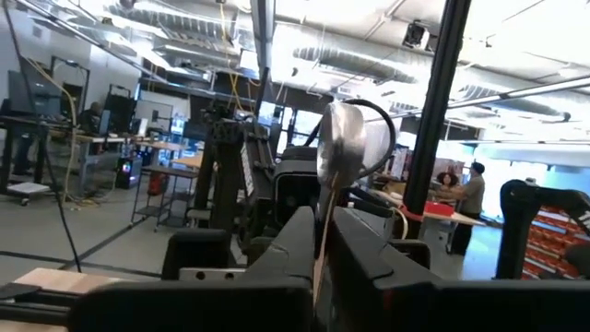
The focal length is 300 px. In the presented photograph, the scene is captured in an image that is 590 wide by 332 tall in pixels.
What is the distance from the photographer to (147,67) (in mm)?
4837

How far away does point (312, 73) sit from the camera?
4.872m

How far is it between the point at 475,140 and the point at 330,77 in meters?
2.483

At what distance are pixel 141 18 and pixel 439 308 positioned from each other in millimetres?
5070

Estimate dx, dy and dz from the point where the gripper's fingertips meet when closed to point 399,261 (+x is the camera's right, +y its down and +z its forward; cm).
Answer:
(1.2, 0.1, -4.5)

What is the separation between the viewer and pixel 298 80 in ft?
16.024

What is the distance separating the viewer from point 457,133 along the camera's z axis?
482.5 centimetres

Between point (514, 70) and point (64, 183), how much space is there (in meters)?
6.009

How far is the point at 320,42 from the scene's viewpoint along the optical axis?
4256 mm

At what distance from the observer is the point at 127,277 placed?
2.316 m

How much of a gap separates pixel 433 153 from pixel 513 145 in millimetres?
4922

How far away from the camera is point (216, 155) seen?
537 mm

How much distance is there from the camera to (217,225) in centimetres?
53.8

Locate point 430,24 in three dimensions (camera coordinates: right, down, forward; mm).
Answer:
(1651, -1801, 3696)

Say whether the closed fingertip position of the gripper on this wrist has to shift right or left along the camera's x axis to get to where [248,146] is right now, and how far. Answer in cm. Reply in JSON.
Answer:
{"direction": "left", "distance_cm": 8.2}

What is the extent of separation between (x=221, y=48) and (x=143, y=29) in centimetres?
124.6

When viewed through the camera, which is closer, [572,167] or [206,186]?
[206,186]

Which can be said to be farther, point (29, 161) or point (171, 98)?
point (171, 98)

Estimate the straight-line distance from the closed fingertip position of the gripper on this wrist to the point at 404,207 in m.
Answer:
0.512

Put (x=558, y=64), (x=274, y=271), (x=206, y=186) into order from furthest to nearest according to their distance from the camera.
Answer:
1. (x=558, y=64)
2. (x=206, y=186)
3. (x=274, y=271)

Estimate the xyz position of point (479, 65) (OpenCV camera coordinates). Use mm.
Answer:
(2563, -1449, 4165)

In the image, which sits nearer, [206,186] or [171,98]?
[206,186]

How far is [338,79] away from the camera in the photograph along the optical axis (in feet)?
16.095

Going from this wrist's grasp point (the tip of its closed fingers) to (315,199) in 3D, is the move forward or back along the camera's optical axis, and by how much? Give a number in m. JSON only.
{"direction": "forward", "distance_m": 0.129}

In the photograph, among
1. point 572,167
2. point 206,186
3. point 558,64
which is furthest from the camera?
point 572,167

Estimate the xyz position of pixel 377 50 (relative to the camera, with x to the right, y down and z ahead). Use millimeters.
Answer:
(1153, -1712, 4296)

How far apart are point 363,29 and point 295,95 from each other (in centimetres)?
143.8
